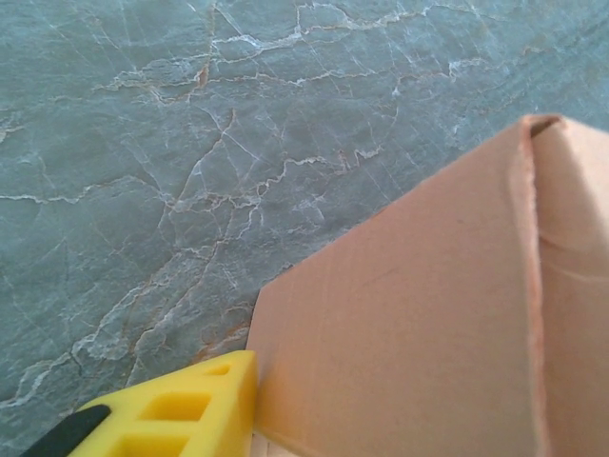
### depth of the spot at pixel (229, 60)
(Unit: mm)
Somewhere near 150 mm.

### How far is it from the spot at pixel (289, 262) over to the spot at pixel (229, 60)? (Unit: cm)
Around 8.5 cm.

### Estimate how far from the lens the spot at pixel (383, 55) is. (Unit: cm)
19.0 cm or so.

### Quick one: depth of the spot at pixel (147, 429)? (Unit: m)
Around 0.058 m.

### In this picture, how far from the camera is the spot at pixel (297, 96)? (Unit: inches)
Depth: 6.3 in.

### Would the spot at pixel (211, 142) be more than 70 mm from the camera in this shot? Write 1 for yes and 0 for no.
1

